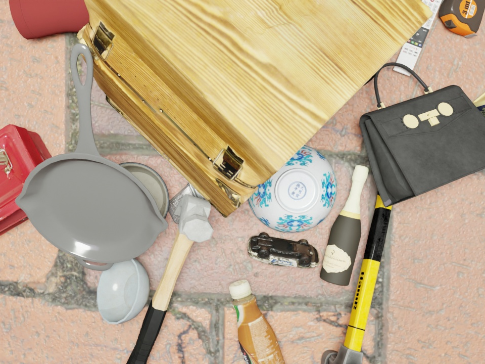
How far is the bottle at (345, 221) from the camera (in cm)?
71.5
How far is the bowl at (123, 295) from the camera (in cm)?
72.3
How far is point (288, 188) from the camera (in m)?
0.665
